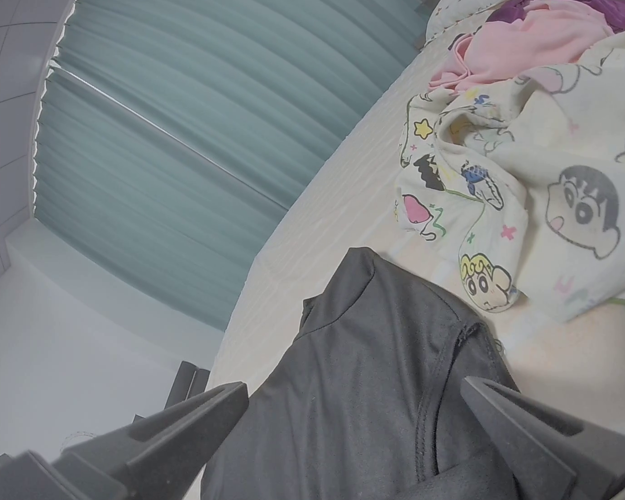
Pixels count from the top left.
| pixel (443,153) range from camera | 0.125 m. |
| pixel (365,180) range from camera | 0.460 m. |
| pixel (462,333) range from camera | 0.114 m. |
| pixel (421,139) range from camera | 0.237 m. |
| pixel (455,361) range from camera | 0.116 m. |
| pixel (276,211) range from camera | 1.706 m. |
